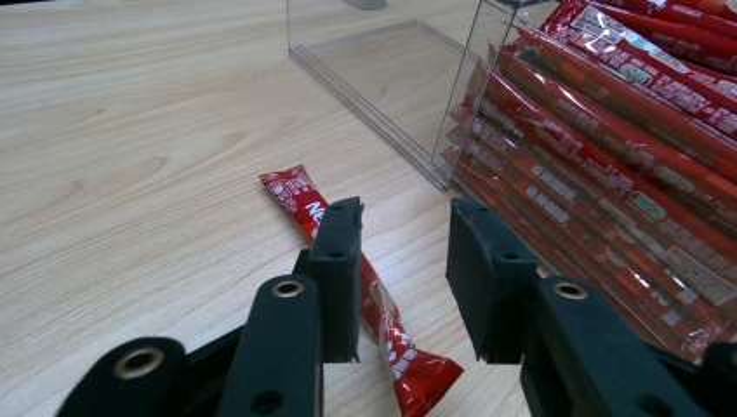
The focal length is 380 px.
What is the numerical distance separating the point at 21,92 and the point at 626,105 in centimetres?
33.4

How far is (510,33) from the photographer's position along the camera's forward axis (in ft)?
0.514

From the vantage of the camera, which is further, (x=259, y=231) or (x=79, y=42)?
(x=79, y=42)

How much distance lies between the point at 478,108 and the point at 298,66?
17.0cm

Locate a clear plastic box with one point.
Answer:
[391, 70]

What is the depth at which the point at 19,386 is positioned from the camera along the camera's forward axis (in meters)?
0.136

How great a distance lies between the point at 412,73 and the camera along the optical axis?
20.6 cm

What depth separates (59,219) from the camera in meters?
0.181

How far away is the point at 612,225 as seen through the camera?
0.159 meters

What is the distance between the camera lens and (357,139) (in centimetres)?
24.9

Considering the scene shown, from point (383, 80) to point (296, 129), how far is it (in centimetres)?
6.5

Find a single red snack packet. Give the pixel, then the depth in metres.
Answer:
[299,197], 0.193 metres

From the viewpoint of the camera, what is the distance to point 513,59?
0.166m

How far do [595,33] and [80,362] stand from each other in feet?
0.841

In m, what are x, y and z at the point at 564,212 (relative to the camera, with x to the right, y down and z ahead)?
(0.091, 0.002, 0.175)

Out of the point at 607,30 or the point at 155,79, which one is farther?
the point at 155,79

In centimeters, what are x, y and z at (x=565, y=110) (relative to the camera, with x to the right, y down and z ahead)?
(8.3, -4.1, 15.8)

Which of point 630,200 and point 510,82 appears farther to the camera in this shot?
point 510,82

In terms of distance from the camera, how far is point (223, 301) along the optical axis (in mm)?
165
